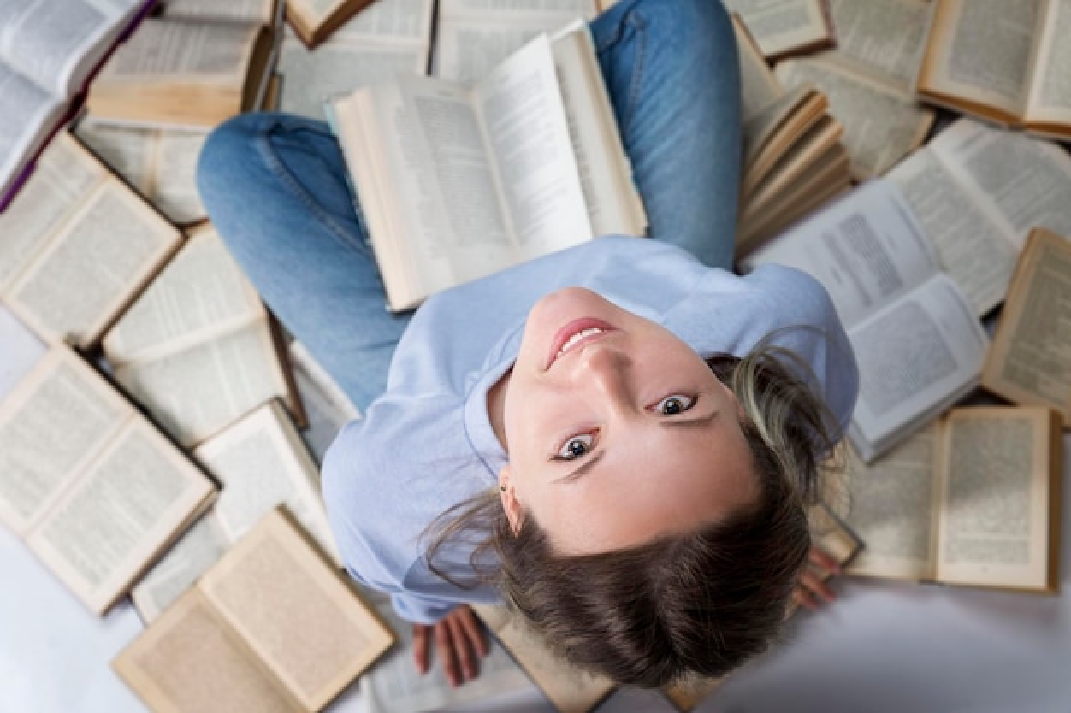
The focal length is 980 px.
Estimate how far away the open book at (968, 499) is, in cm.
127.6
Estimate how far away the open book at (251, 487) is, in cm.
133.1
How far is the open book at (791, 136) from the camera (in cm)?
128.8
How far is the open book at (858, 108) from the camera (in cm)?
142.1
